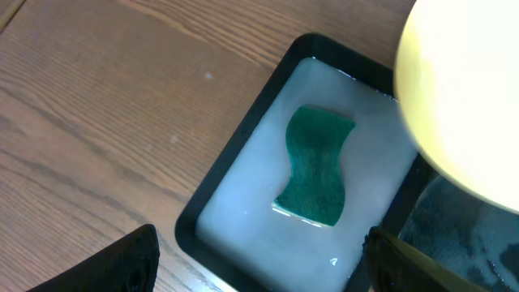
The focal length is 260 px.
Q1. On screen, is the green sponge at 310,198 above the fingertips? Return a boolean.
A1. true

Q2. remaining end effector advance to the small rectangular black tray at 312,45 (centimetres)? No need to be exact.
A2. 25 cm

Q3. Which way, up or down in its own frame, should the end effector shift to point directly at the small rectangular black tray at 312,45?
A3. up

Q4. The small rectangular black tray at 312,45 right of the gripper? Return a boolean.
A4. true

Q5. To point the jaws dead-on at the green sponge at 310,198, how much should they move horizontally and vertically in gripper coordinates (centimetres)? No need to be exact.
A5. 5 cm to the right, 9 cm down

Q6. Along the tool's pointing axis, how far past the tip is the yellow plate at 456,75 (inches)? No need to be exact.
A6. 4 in

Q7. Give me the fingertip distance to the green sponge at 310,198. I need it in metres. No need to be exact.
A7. 0.17 m

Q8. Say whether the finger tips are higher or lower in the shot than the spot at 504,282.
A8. higher

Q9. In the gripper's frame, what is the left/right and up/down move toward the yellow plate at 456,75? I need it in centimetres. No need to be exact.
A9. 13 cm to the right, 4 cm up

